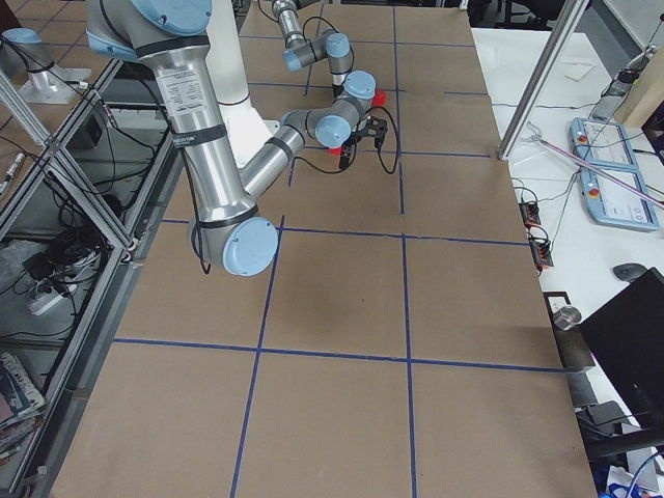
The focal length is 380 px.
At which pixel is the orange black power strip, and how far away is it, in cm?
(541, 248), 128.9 cm
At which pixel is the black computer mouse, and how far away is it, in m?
(630, 271), 1.257 m
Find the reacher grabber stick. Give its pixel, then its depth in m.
(560, 151), 1.610 m
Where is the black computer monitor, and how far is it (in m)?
(627, 333), 0.852 m
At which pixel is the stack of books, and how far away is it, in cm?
(28, 405), 154.8 cm
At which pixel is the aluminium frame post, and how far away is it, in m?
(571, 17), 1.016 m
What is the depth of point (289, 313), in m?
1.087
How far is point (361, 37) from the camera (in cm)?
196.7
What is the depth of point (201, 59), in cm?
61.4
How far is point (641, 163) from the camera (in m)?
1.575
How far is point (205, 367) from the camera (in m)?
0.998
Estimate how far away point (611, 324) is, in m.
0.896
